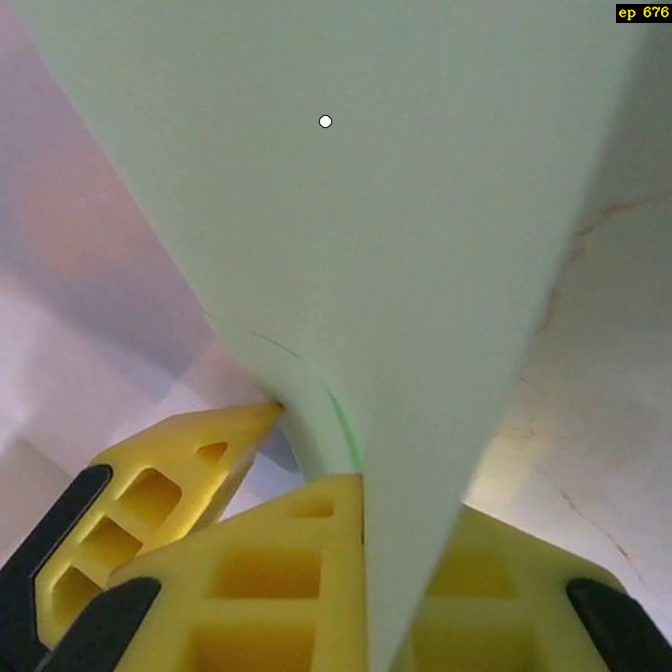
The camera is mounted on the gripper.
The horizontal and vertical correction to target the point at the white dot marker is 0 inches left and 2 inches up.
